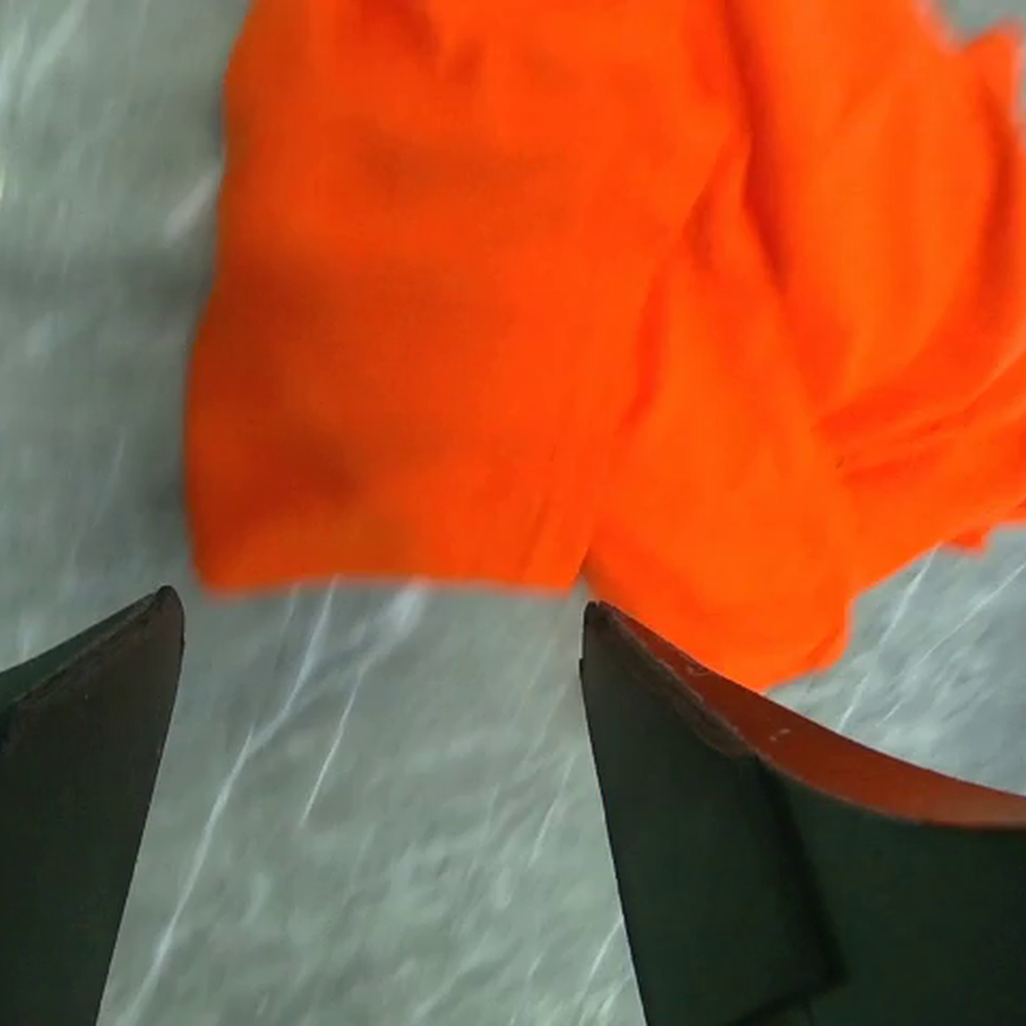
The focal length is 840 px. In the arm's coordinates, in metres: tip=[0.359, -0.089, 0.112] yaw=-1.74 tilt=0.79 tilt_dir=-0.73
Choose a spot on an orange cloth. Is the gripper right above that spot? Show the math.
Orange cloth: pixel (685, 300)
Going straight down, the gripper lands at: (251, 523)
Gap right in the picture ≈ 0.141 m
Gap up in the picture ≈ 0.059 m
Picture right, in the arm's axes = (cos(yaw), sin(yaw)) = (cos(-1.74), sin(-1.74)) = (-0.168, -0.986)
Picture up, in the arm's axes = (-sin(yaw), cos(yaw)) = (0.986, -0.168)
Move = gap right · picture right + gap up · picture up = 0.141 · (-0.168, -0.986) + 0.059 · (0.986, -0.168) = (0.034, -0.149) m
Goal = tip + move = (0.359, -0.089) + (0.034, -0.149) = (0.393, -0.238) m
Length of the move = √(0.034² + (-0.149)²) = 0.153 m
Lined up (within 0.02 m)? 0.153 ≥ 0.02, so no
